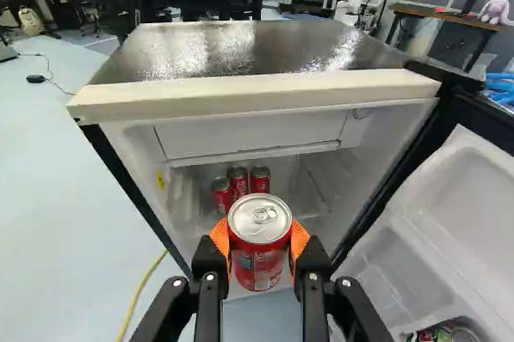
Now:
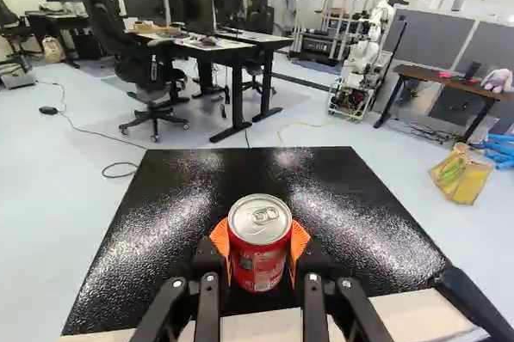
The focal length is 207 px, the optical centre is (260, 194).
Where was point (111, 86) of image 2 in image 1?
[96, 52]
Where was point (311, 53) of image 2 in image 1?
[303, 5]
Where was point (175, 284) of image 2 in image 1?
on the gripper
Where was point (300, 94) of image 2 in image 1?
hidden
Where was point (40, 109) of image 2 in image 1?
[27, 78]
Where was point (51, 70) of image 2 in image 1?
[32, 43]
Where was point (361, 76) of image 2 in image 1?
[355, 17]
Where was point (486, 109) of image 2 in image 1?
[483, 45]
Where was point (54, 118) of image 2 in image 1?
[43, 85]
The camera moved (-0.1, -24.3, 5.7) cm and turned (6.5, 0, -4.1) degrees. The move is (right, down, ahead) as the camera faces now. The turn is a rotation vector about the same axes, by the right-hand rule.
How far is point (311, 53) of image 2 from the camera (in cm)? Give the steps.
Same point in image 1: (303, 5)
Lens distortion: small
With the camera's turn undone = (303, 5) rotated by (-6.5, 0, 4.1) degrees = (311, 47)
Parallax in y = 47 - 53 = -6 px, too small to triangulate
Depth ≈ 524.3 cm
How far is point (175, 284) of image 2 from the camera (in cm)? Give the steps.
Same point in image 1: it moves with the camera, so can't triangulate
Depth ≈ 12.3 cm
